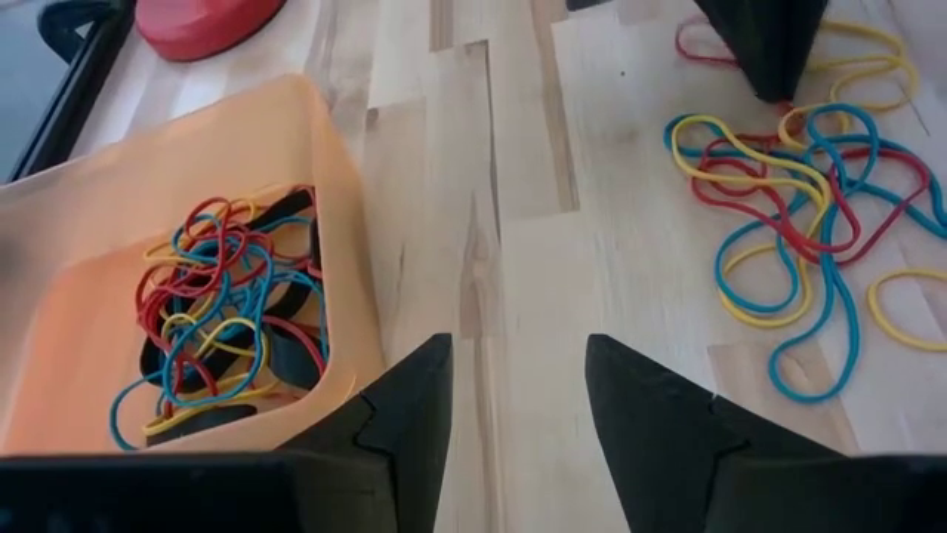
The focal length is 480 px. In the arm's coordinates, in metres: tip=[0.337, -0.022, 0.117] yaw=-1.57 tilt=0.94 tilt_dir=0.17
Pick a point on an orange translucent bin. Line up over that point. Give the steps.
Orange translucent bin: pixel (93, 209)
Going straight down, the gripper lands at: (560, 454)
Error right in the picture ≈ -0.272 m
Error up in the picture ≈ 0.149 m
Picture right, in the arm's axes = (cos(yaw), sin(yaw)) = (cos(-1.57), sin(-1.57)) = (0.001, -1.000)
Picture up, in the arm's axes = (-sin(yaw), cos(yaw)) = (1.000, 0.001)
Move = error right × picture right + error up × picture up = -0.272 × (0.001, -1.000) + 0.149 × (1.000, 0.001) = (0.149, 0.272) m
Goal = tip + move = (0.337, -0.022) + (0.149, 0.272) = (0.486, 0.250) m
Length of the move = √(0.149² + 0.272²) = 0.310 m
Already lined up (within 0.02 m)? 0.310 ≥ 0.02, so no
